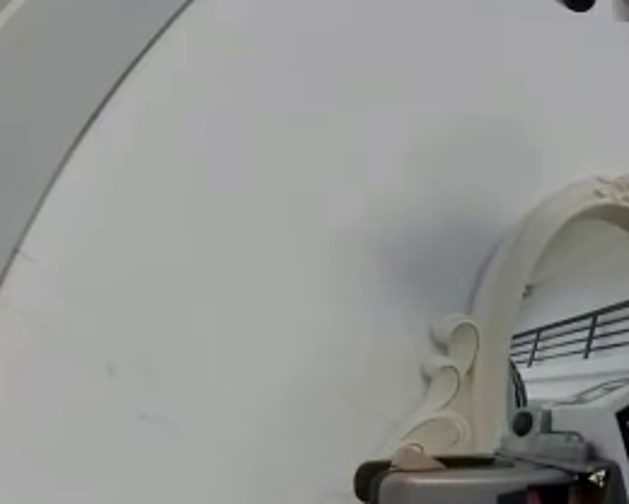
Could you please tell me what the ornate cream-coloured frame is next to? The ornate cream-coloured frame is against a pale wall.
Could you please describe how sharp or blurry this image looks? The image looks somewhat soft and blurry, with little fine detail.
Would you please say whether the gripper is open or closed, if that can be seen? It can't be clearly seen
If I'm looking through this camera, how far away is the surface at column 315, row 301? 512 mm.
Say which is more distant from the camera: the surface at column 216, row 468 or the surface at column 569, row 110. The surface at column 569, row 110.
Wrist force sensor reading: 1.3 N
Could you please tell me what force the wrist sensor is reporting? The wrist force sensor is reporting 1.3 N.
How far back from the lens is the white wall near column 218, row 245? 539 mm.
